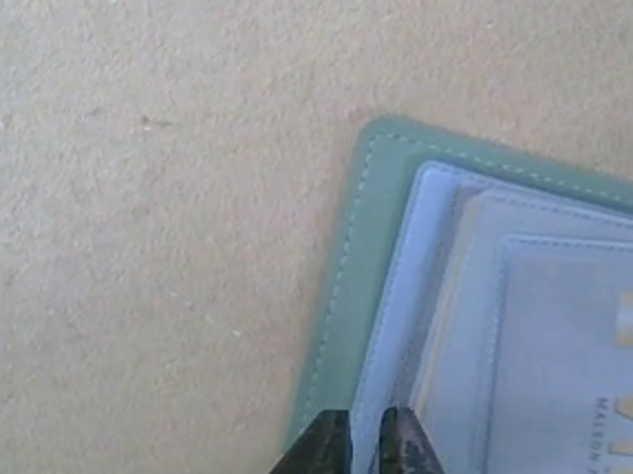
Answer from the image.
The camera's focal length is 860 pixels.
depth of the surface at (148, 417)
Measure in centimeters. ~17.8 centimeters
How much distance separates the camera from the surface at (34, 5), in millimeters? ~170 millimeters
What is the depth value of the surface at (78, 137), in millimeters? ~173 millimeters
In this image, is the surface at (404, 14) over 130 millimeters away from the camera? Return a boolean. true
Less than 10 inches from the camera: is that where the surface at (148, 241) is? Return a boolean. true
